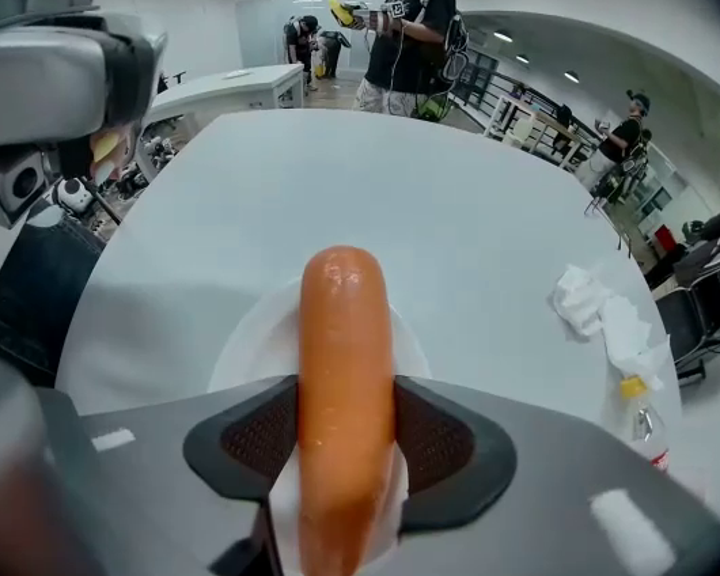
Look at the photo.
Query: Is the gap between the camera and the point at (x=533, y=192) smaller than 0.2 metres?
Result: Nope.
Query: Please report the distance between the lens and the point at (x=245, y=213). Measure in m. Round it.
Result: ~0.17 metres.
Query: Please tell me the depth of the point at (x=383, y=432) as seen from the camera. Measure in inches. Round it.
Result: ~4 inches.
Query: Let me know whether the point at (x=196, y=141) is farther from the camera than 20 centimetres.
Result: Yep.
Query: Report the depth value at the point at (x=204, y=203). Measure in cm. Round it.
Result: ~17 centimetres.
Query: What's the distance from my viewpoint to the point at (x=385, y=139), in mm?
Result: ~280 millimetres.
